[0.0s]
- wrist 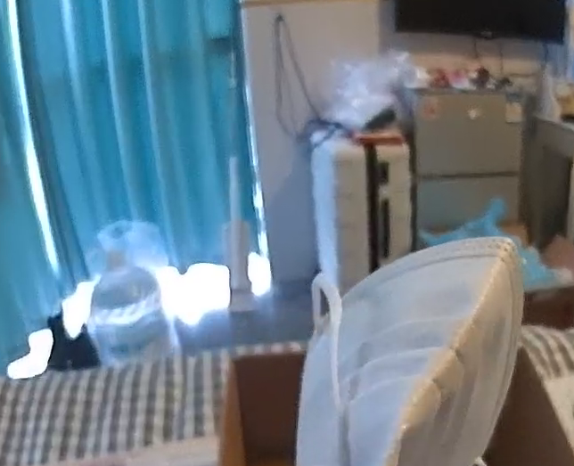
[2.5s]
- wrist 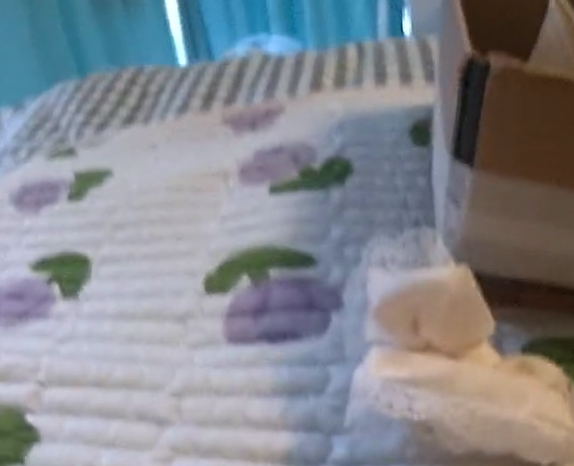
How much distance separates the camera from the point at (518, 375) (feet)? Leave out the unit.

0.5

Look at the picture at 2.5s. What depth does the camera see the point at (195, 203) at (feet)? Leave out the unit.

1.0

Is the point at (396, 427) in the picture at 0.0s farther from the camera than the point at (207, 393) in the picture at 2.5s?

No

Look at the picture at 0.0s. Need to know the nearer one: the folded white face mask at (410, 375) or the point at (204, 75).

folded white face mask at (410, 375)

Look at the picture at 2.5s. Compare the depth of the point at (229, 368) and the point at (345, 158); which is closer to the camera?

point at (229, 368)

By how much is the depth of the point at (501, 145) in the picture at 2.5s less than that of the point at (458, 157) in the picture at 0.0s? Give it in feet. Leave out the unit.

5.5

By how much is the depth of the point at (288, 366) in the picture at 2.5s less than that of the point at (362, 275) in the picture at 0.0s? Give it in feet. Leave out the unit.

5.6

